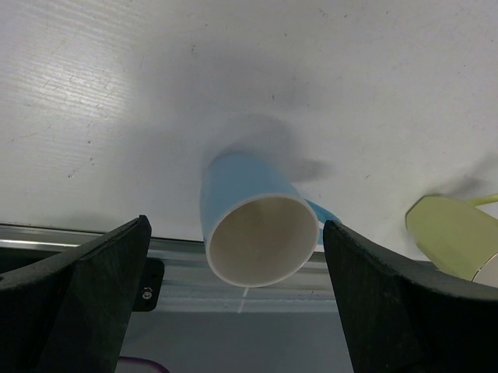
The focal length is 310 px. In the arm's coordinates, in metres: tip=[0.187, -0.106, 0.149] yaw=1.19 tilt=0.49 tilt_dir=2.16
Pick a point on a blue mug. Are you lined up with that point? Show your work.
Blue mug: pixel (261, 245)
Where the gripper would land: (197, 135)
Error right in the picture ≈ 0.037 m
Error up in the picture ≈ -0.074 m
Picture right, in the arm's axes = (cos(yaw), sin(yaw)) = (cos(1.19), sin(1.19)) = (0.372, 0.928)
Picture up, in the arm's axes = (-sin(yaw), cos(yaw)) = (-0.928, 0.372)
Move = error right × picture right + error up × picture up = 0.037 × (0.372, 0.928) + (-0.074) × (-0.928, 0.372) = (0.082, 0.007) m
Target = tip + move = (0.187, -0.106) + (0.082, 0.007) = (0.269, -0.099) m
Distance to move = √(0.082² + 0.007²) = 0.082 m
Lined up (within 0.02 m)? 0.082 ≥ 0.02, so no
